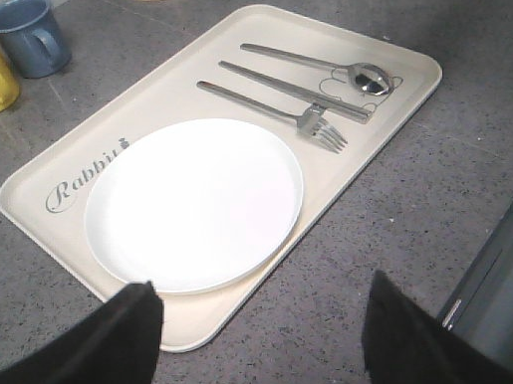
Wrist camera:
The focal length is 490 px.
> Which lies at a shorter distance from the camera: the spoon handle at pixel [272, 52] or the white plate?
The white plate
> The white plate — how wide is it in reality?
18.1 cm
